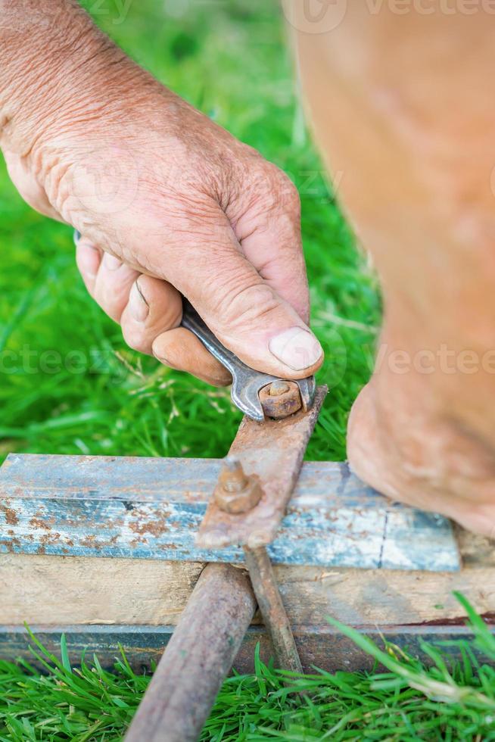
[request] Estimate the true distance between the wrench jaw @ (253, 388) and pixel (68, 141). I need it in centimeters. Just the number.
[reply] 15.1
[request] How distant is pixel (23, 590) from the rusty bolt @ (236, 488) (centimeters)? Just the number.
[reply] 13.8
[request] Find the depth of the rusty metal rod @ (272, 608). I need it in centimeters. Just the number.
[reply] 45.7
